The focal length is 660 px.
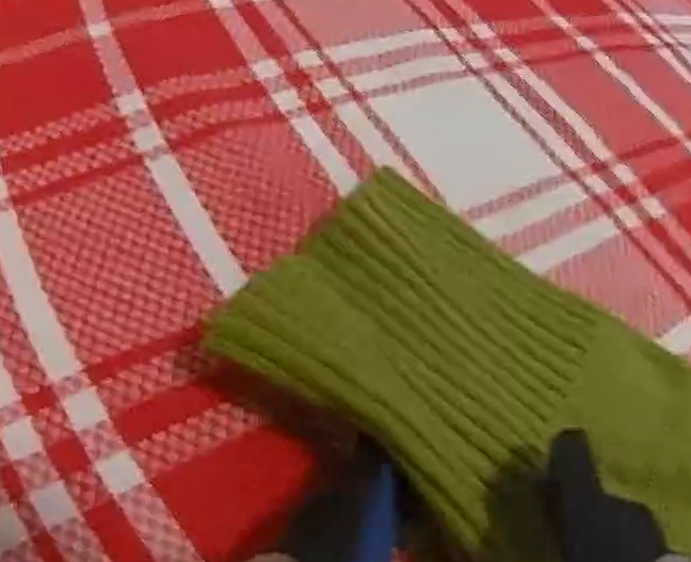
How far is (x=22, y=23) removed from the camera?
0.165m

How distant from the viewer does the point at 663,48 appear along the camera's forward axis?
23.8cm

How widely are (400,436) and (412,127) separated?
0.304 ft

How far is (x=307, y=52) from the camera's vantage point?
7.19 inches

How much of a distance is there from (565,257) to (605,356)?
0.113 ft

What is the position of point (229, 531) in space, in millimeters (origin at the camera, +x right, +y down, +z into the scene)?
(-21, 41, 104)

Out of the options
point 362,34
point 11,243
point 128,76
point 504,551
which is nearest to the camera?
point 504,551

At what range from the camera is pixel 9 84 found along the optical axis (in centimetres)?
15.1

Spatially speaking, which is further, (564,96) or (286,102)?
(564,96)

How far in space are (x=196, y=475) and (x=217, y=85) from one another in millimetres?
102

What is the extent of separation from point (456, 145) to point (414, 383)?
7.9 centimetres

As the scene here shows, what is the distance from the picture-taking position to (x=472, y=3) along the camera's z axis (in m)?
0.219

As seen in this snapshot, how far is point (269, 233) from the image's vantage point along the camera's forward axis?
142mm

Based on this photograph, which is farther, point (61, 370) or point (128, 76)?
point (128, 76)

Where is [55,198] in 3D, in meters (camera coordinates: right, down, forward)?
(-0.064, -0.018, 0.134)

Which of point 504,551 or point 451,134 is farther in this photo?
point 451,134

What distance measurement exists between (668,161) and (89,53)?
7.09 inches

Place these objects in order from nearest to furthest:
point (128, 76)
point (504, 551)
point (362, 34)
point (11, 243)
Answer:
point (504, 551)
point (11, 243)
point (128, 76)
point (362, 34)

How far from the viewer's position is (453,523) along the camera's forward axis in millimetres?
106

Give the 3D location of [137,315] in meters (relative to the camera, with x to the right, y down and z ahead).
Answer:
(-0.041, 0.006, 0.123)

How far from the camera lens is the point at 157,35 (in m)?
0.173

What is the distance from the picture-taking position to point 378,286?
0.132m

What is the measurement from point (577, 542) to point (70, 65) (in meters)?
0.161
